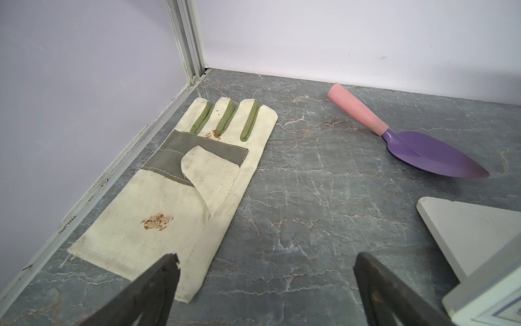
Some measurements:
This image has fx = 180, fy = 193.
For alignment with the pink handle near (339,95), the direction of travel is right.
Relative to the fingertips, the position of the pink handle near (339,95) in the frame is higher.
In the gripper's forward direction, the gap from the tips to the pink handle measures 234 mm.
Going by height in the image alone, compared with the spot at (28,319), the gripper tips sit higher.
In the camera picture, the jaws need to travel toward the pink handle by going up.
